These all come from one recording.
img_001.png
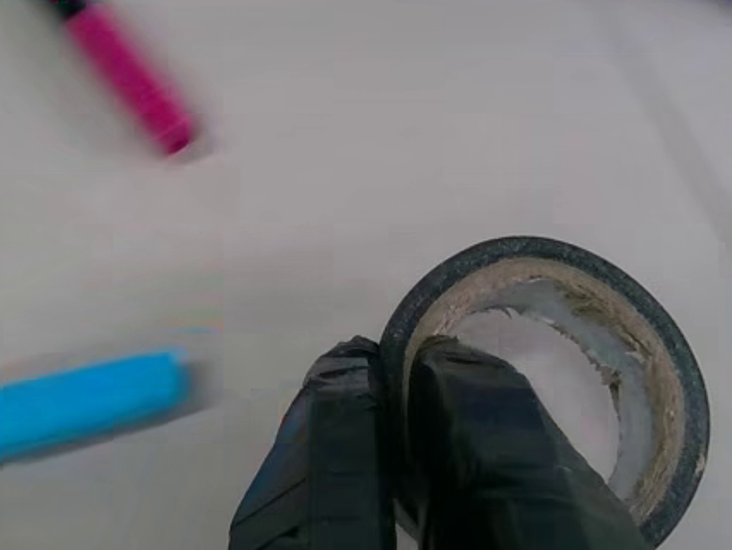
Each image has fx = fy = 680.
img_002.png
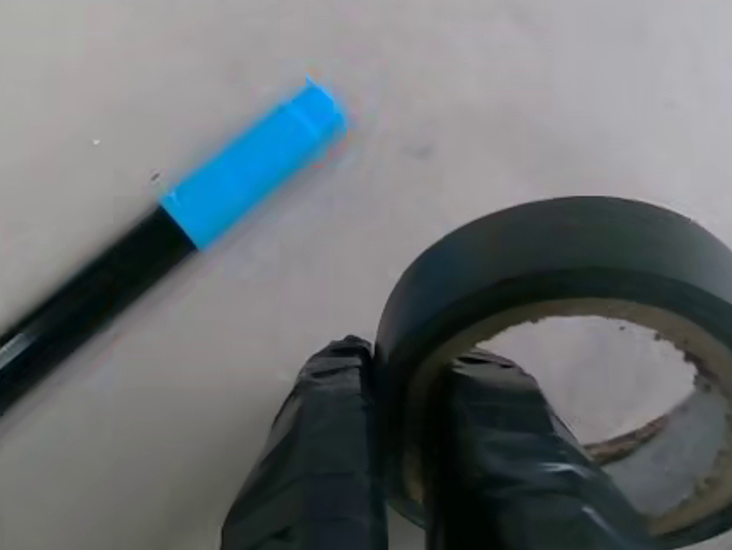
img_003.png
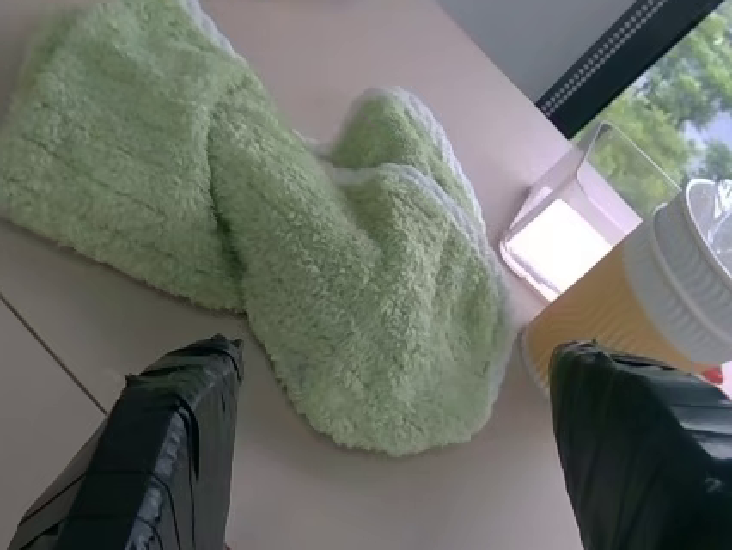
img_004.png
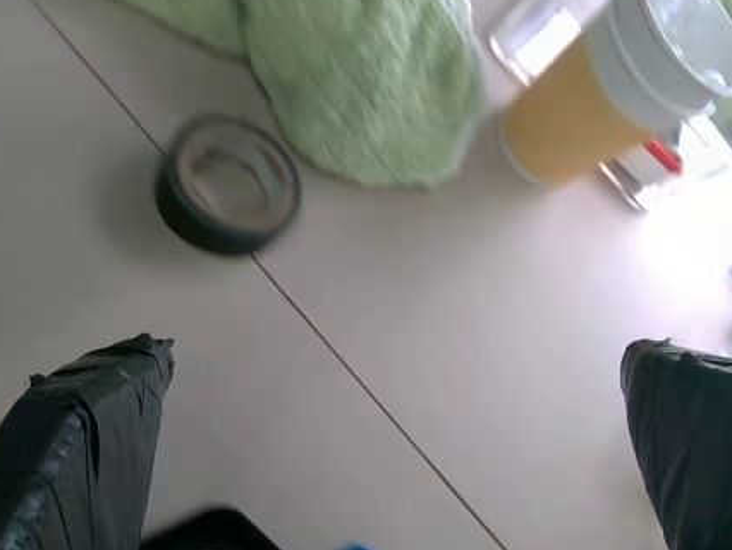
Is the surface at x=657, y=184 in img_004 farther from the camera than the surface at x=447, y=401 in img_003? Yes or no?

Yes.

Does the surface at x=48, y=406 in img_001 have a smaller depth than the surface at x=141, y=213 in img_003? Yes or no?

Yes.

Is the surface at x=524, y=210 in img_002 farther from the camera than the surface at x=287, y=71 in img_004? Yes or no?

No.

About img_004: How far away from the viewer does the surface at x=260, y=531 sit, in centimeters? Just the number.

20.4

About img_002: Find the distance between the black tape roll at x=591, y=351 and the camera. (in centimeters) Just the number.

11.3

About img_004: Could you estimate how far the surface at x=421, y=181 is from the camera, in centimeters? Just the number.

31.3

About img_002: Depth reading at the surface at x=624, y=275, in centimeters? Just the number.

7.1

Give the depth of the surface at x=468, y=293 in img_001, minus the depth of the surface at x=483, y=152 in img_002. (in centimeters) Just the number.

-2.2

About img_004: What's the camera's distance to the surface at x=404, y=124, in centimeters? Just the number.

29.8

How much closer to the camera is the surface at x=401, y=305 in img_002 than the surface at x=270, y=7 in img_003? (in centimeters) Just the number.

28.2

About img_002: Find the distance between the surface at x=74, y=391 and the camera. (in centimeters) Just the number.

10.6

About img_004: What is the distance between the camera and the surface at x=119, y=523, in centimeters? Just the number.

7.7

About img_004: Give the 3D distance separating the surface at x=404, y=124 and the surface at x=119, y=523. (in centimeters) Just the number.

24.4

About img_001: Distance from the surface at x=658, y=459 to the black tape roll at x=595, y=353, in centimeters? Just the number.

2.2

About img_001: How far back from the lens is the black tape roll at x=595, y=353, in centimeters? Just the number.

11.4

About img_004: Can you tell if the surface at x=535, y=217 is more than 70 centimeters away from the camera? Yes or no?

No.

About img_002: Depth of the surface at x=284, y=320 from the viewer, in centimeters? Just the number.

11.1

